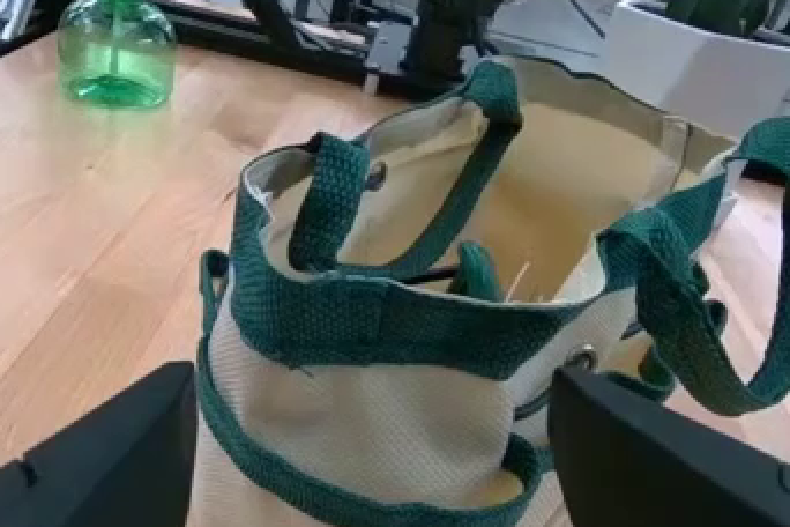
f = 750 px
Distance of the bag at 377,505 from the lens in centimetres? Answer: 14.1
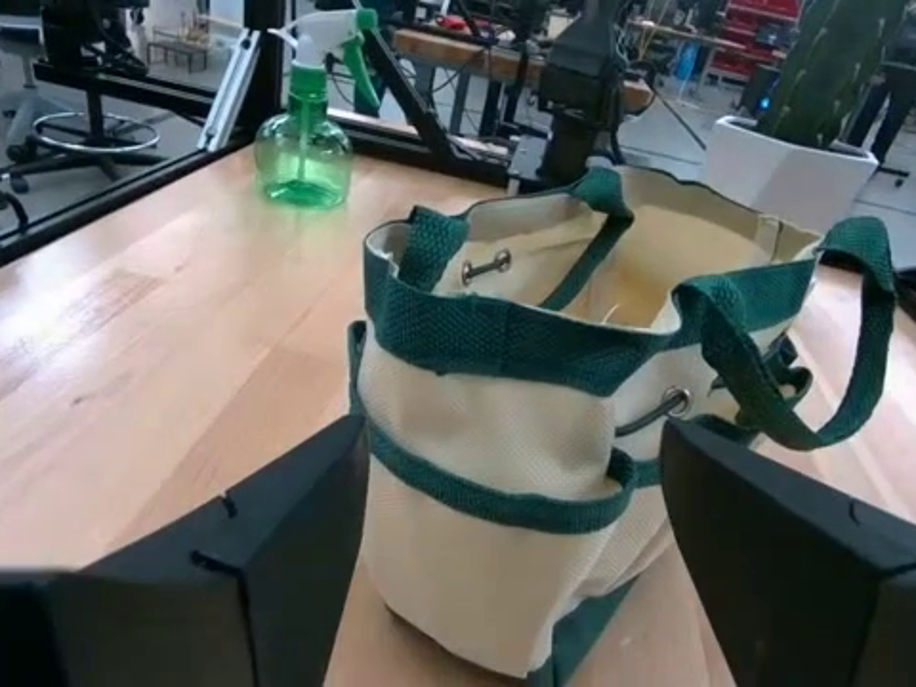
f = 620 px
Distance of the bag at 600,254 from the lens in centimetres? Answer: 27.5
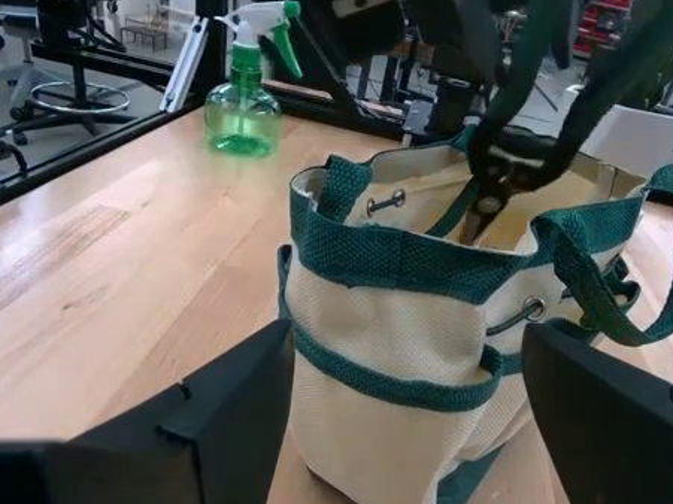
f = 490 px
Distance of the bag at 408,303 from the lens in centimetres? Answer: 15.3
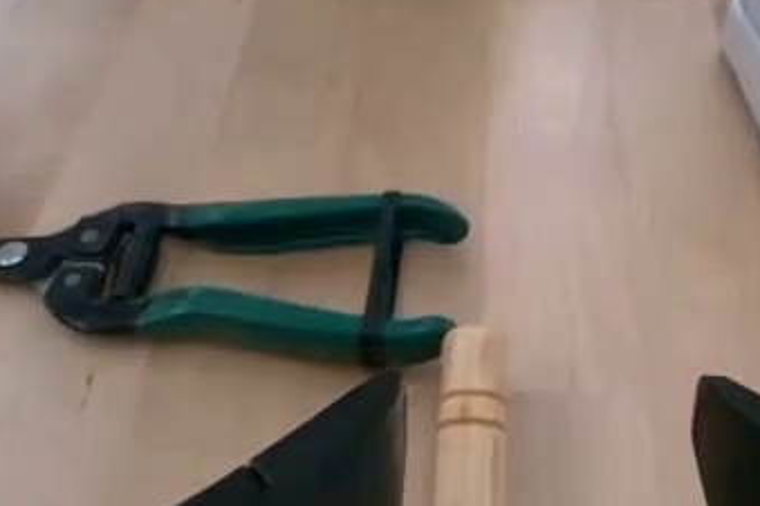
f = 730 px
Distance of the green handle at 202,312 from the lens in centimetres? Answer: 19.7
